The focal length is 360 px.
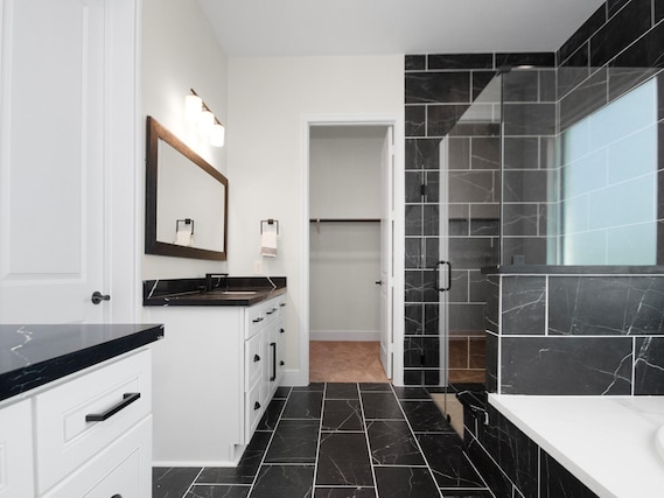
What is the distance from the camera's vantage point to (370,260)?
16.0ft

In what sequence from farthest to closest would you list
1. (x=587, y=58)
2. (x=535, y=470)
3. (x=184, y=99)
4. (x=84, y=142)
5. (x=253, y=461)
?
(x=587, y=58), (x=184, y=99), (x=253, y=461), (x=84, y=142), (x=535, y=470)

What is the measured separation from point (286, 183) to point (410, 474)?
7.37 feet

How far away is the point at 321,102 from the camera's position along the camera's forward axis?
3.11 m

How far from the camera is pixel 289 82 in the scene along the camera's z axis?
312cm

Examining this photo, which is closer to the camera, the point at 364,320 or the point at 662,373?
the point at 662,373

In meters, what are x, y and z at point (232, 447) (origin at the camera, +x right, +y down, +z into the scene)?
(-0.50, 1.00, 1.82)

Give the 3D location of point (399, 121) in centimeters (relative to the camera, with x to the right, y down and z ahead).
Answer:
(57, -108, 309)

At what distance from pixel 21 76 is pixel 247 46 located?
2123 mm

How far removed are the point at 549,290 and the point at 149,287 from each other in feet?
5.80

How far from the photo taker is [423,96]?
3.09 m

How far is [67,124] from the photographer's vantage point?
1408 millimetres

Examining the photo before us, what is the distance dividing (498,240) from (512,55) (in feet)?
7.56

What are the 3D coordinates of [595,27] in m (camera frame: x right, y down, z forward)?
(1.86, -1.57, 2.62)

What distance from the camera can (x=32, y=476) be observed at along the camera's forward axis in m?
0.55

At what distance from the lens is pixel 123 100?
64.9 inches

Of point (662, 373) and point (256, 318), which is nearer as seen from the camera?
point (662, 373)

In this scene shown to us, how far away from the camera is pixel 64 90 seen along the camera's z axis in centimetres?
139

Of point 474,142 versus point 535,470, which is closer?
point 535,470

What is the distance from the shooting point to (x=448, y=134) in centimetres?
255

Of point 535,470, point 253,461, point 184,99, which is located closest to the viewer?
point 535,470

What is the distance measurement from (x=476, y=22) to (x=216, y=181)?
2283mm

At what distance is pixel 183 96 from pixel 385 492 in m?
2.42
